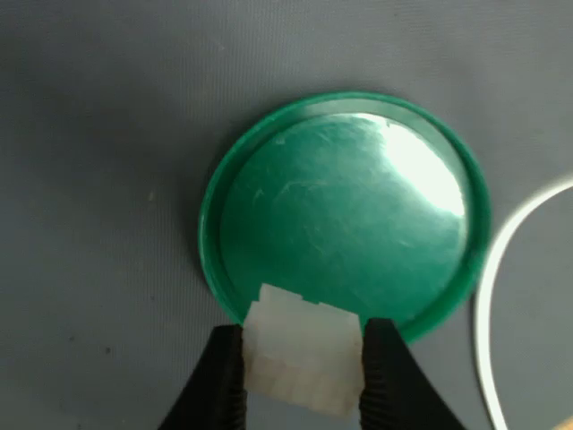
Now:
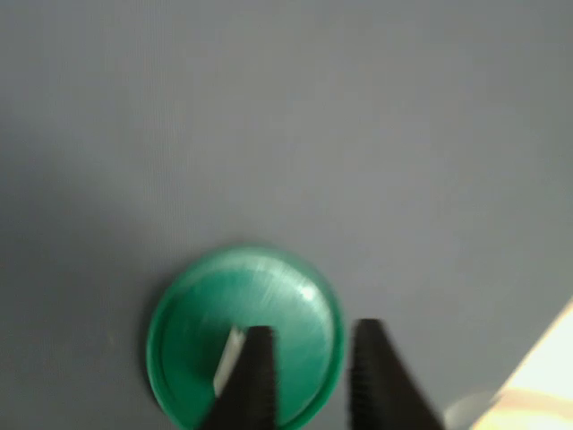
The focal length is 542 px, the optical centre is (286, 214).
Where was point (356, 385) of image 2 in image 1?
on the gripper
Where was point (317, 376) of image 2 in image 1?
[434, 287]
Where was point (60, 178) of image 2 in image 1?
out of view
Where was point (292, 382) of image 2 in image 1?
[397, 289]
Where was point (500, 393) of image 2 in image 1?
out of view
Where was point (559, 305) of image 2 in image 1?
out of view
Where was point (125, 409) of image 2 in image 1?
[168, 288]
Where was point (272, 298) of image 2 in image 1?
[389, 171]
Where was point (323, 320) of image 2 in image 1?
[458, 213]
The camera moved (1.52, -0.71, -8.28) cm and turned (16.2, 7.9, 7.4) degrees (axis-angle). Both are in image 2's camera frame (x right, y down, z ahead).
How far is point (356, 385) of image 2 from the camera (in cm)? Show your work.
Match in image 1: it moves with the camera, so can't triangulate
Depth ≈ 16.0 cm
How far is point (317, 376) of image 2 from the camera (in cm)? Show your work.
Match in image 1: (434, 287)
Lens distortion: small
Corrected for the turn = (434, 287) rotated by (-16.2, -7.9, -7.4) degrees = (383, 432)
Shift in x = 383 - 317 = 66 px
Pixels from centre = 383 - 286 = 97 px
Depth = (focal length · move right - pixels from centre · move ahead) / shift = (542 · 1.52 - 97 · (-8.28)) / 66 = (823.84 - (-803.16)) / 66 = 1627 / 66 = 24.7 cm
